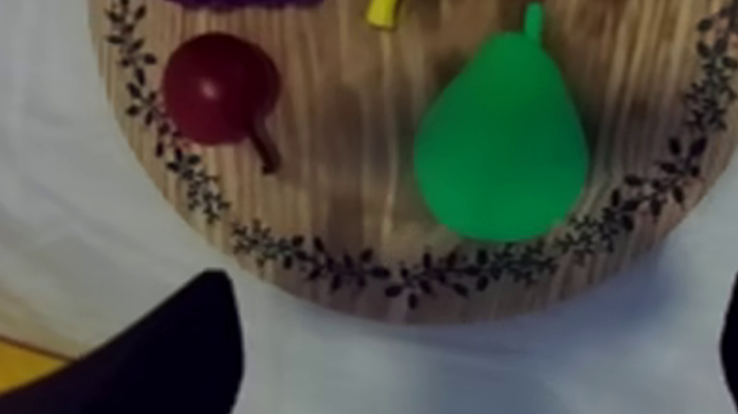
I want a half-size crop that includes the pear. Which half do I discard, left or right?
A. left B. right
A
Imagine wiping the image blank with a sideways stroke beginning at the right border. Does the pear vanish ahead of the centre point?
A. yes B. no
A
